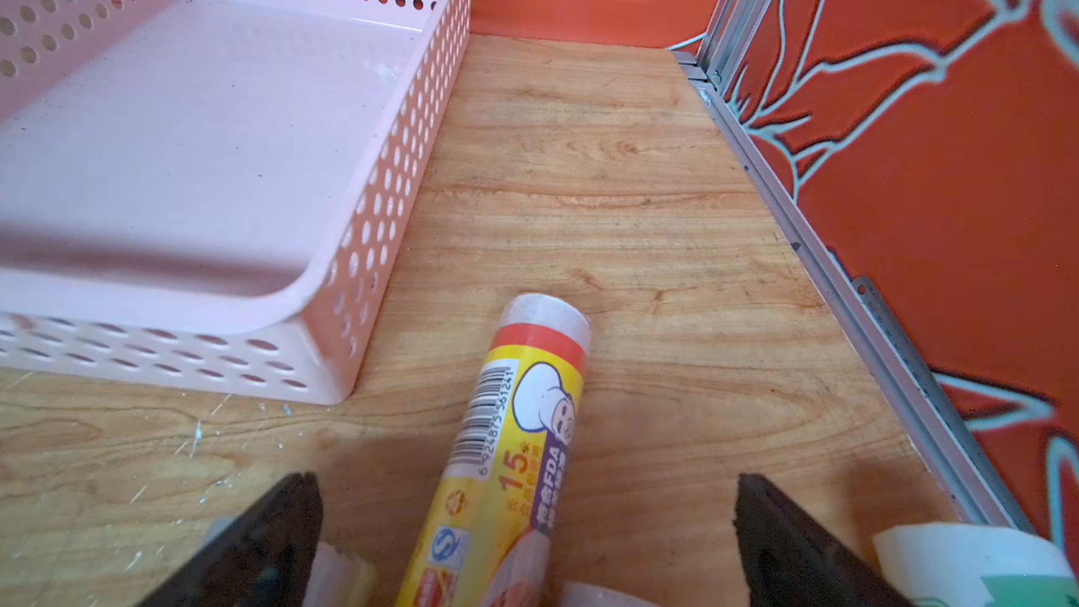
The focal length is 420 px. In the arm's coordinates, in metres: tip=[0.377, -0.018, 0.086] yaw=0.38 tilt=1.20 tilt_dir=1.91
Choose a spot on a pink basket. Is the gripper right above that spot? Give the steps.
Pink basket: pixel (204, 78)
Spot straight below the gripper: (521, 536)
Gap right in the picture ≈ -0.229 m
Gap up in the picture ≈ 0.255 m
Picture right, in the arm's axes = (cos(yaw), sin(yaw)) = (cos(0.38), sin(0.38)) = (0.929, 0.371)
Picture up, in the arm's axes = (-sin(yaw), cos(yaw)) = (-0.371, 0.929)
Move = gap right × picture right + gap up × picture up = -0.229 × (0.929, 0.371) + 0.255 × (-0.371, 0.929) = (-0.307, 0.152) m
New position = tip + move = (0.377, -0.018) + (-0.307, 0.152) = (0.070, 0.134) m
Distance to move = √((-0.307)² + 0.152²) = 0.343 m
Lined up (within 0.02 m)? 0.343 ≥ 0.02, so no
